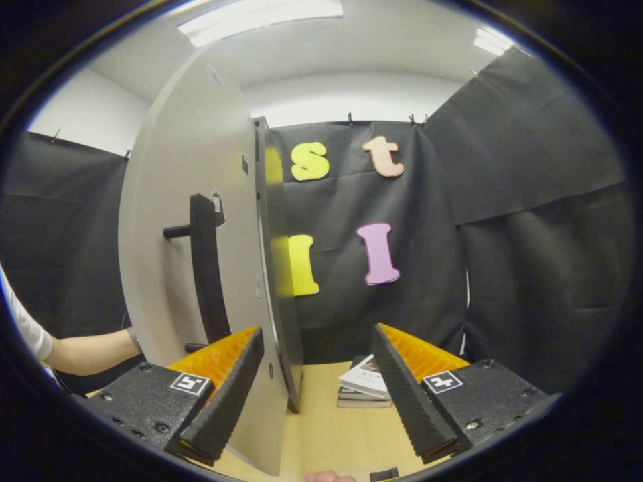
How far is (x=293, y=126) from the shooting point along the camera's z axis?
3.139 ft

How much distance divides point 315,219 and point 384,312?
542 millimetres

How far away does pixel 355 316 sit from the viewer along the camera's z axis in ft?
2.757

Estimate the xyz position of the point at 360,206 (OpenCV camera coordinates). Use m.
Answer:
(0.169, -0.168, 0.903)

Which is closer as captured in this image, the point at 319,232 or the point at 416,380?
the point at 416,380

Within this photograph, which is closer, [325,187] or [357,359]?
[357,359]

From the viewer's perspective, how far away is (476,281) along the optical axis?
74.5 centimetres

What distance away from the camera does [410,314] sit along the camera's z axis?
82.6 centimetres

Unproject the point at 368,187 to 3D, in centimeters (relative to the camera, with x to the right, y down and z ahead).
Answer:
(21.1, -27.2, 91.3)

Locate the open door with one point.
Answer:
[179, 221]

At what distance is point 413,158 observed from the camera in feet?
2.970

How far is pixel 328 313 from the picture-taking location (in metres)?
0.844

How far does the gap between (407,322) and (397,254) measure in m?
0.346

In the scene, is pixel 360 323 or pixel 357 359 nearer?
pixel 357 359

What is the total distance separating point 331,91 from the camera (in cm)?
100.1

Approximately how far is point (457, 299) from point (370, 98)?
130.7 cm

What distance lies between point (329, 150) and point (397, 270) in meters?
0.690

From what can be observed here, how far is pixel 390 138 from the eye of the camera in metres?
0.949
